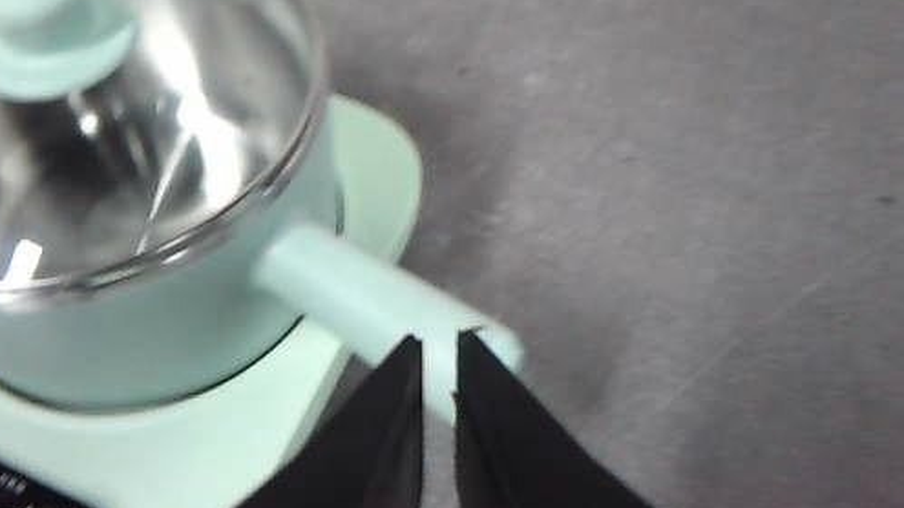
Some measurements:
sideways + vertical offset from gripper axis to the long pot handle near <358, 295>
2.4 centimeters to the left / 5.3 centimeters down.
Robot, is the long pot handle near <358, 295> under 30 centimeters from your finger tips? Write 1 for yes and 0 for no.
1
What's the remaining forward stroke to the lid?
18.9 centimeters.
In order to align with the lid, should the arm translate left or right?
Left.
